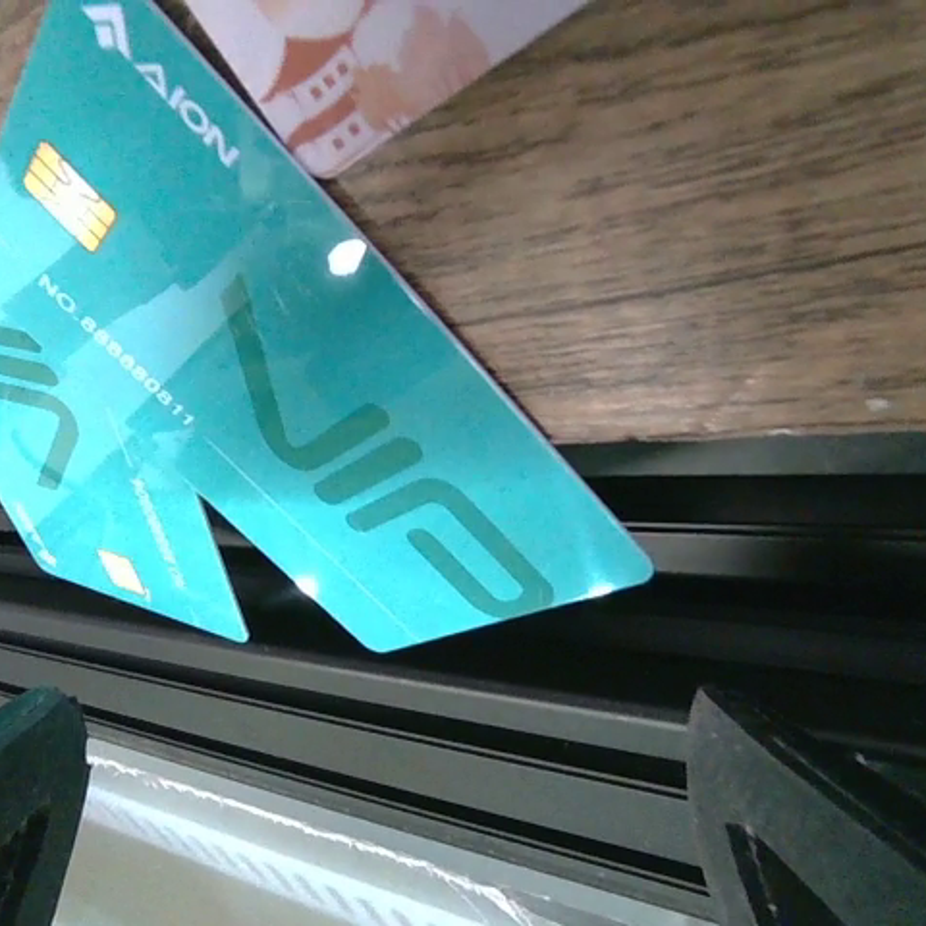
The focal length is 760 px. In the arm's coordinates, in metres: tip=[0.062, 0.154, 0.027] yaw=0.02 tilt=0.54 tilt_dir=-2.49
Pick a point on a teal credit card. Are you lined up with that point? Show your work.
Teal credit card: at (145, 319)
Where the gripper would land: (449, 616)
Offset right in the picture ≈ -0.043 m
Offset up in the picture ≈ 0.039 m
Picture right, in the arm's axes = (cos(yaw), sin(yaw)) = (cos(0.02), sin(0.02)) = (1.000, 0.020)
Picture up, in the arm's axes = (-sin(yaw), cos(yaw)) = (-0.020, 1.000)
Move = offset right × picture right + offset up × picture up = -0.043 × (1.000, 0.020) + 0.039 × (-0.020, 1.000) = (-0.044, 0.038) m
Target = tip + move = (0.062, 0.154) + (-0.044, 0.038) = (0.018, 0.192) m
Length of the move = √((-0.044)² + 0.038²) = 0.058 m
Lined up (within 0.02 m)? 0.058 ≥ 0.02, so no
